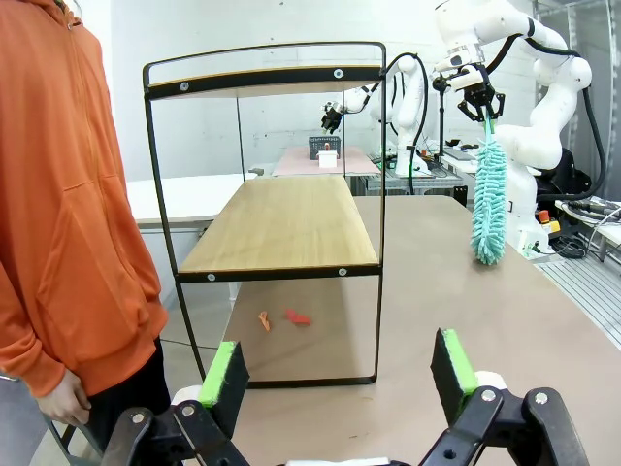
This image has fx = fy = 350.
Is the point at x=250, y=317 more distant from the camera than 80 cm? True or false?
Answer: False
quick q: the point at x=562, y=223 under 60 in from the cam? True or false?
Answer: True
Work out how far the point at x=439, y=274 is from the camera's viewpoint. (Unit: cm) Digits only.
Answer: 63.0
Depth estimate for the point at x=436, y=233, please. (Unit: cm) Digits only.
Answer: 81.7
